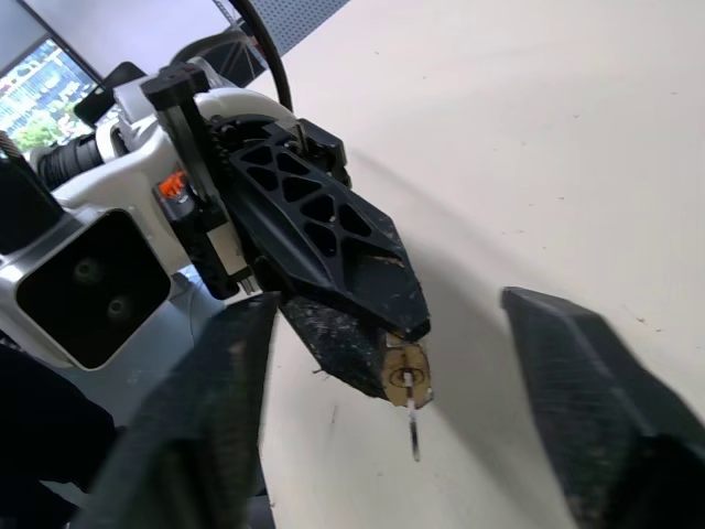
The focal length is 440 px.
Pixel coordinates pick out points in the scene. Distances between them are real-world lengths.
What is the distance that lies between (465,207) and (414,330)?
152 millimetres

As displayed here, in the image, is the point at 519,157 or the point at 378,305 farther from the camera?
the point at 519,157

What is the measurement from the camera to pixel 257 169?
11.6 centimetres

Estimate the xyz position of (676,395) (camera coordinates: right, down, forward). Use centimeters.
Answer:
(4.9, 1.9, 6.4)

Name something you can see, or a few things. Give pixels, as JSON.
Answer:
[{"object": "key", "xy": [413, 424]}]

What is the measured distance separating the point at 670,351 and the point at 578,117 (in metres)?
0.13

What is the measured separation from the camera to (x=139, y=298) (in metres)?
0.12

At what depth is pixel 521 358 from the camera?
0.307 ft

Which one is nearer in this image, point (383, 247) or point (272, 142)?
point (383, 247)

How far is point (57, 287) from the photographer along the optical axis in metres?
0.10

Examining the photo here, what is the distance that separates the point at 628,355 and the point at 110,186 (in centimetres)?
13.0

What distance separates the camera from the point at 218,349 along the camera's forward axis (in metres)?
0.08

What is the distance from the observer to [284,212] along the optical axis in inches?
3.98

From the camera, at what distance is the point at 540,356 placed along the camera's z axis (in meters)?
0.08

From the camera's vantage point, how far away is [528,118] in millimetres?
235

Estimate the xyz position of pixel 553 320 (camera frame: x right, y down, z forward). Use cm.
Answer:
(3.8, 1.0, 7.9)

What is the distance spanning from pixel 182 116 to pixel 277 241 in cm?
3.8

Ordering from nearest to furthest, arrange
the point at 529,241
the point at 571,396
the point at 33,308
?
the point at 571,396 → the point at 33,308 → the point at 529,241
